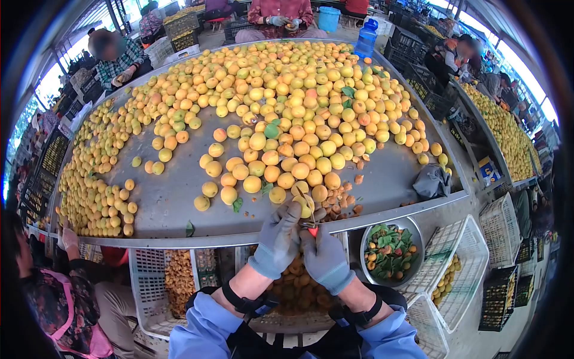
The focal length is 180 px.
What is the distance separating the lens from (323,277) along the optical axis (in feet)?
0.94

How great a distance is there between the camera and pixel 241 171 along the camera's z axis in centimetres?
46.2

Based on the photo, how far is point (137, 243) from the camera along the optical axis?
377 mm

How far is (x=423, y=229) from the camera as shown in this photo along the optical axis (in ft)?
2.82

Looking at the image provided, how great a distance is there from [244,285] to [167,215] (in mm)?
346

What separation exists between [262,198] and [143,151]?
526 millimetres

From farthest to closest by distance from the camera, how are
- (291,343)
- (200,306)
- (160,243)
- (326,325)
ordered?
(291,343), (326,325), (160,243), (200,306)

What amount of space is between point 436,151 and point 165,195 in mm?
964

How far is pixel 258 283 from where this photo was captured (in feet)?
0.95

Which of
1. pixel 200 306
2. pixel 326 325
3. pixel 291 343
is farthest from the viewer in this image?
pixel 291 343

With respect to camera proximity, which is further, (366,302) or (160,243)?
(160,243)

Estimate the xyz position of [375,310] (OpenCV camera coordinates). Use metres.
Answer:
(0.171, 0.228, 0.264)

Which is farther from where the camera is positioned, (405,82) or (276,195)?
(405,82)

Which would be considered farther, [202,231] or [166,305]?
[166,305]

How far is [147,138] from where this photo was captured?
0.57m

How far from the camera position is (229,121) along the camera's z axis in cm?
62.0

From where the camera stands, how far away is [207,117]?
23.64 inches

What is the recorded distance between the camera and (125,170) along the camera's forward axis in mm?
522

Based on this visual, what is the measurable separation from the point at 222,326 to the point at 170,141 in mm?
569

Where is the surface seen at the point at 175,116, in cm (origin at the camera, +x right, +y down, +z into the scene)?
(-40.3, -26.8, 54.2)

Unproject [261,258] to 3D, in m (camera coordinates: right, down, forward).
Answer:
(-0.040, 0.111, 0.287)

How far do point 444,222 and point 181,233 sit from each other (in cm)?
138.2

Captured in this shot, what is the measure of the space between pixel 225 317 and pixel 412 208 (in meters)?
0.52
